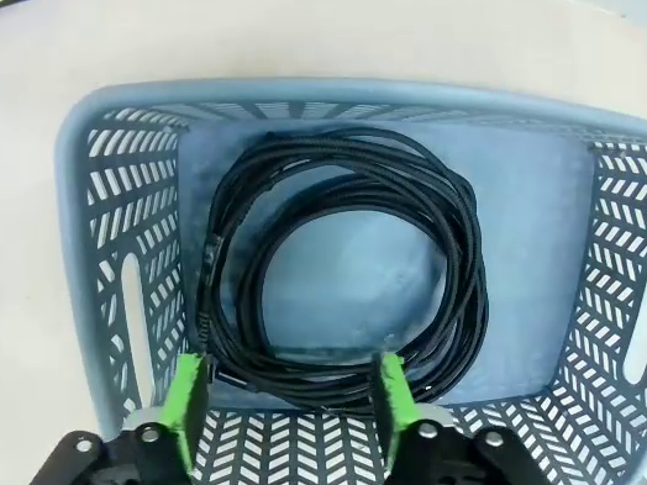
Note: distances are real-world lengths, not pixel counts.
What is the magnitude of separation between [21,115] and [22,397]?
0.228 m

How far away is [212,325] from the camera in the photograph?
269 mm

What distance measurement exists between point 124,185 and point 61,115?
0.385 feet

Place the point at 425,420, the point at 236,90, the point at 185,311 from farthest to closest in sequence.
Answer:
the point at 185,311
the point at 236,90
the point at 425,420

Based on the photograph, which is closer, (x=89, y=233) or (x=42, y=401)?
(x=89, y=233)

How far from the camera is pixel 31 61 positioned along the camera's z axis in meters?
0.228

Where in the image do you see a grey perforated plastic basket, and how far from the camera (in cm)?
(87, 256), 14.6 cm

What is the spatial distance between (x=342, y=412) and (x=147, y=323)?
0.157 m

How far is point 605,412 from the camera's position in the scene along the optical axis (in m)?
0.249

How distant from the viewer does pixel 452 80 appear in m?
0.256

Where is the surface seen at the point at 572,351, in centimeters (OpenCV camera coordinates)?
(19.0, 8.1, 29.6)

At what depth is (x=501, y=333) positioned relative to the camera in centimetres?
30.2

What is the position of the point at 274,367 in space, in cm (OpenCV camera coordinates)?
(-3.1, 8.2, 28.3)

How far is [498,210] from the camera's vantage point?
10.85 inches

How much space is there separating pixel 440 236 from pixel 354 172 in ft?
0.214

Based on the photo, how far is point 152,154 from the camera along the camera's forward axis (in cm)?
20.7

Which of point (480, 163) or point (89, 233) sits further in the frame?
point (480, 163)

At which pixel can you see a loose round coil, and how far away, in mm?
(345, 261), 278 mm

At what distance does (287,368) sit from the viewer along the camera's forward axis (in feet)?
0.931
